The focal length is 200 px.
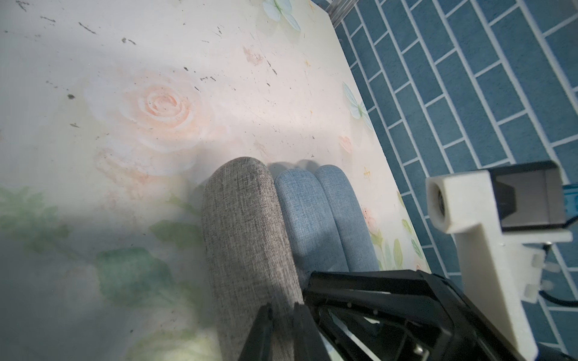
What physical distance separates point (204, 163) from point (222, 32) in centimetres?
16.5

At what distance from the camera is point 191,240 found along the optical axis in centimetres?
15.3

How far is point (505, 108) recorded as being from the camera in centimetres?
36.0

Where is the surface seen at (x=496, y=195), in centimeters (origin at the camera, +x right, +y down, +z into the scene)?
(10.0, 0.1, 9.4)

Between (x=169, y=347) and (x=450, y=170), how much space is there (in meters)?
0.54

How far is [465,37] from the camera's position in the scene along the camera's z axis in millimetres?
380

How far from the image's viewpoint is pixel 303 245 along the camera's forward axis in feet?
0.54

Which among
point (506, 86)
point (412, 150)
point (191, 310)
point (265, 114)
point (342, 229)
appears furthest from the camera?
point (412, 150)

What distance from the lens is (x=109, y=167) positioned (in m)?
0.13

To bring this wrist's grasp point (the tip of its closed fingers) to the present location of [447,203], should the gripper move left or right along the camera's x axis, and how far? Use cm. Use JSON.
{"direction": "right", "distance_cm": 8.6}

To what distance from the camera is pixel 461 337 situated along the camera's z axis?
95 millimetres

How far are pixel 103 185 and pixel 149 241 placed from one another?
0.143ft

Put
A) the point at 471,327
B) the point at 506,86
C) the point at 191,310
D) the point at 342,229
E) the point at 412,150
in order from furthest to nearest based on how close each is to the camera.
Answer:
the point at 412,150
the point at 506,86
the point at 342,229
the point at 191,310
the point at 471,327

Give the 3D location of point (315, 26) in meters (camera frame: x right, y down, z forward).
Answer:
(0.067, -0.320, 0.415)

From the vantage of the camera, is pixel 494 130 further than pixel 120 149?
Yes

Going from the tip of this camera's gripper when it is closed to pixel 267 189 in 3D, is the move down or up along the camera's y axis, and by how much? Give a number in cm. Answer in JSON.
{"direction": "up", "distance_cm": 5.2}

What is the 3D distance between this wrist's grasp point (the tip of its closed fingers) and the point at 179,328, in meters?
0.08

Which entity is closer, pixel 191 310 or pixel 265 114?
pixel 191 310

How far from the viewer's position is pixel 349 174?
1.088 ft

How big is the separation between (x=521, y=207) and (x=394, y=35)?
52.4cm

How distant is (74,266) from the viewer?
11.1cm

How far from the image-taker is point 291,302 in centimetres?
8.7

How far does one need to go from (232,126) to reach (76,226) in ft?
0.46

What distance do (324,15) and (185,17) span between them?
395 mm

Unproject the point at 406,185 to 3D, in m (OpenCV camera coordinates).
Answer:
(0.302, -0.017, 0.492)

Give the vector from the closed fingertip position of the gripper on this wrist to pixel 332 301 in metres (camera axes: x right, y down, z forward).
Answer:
(0.034, 0.019, 0.043)

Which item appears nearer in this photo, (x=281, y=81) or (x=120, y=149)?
(x=120, y=149)
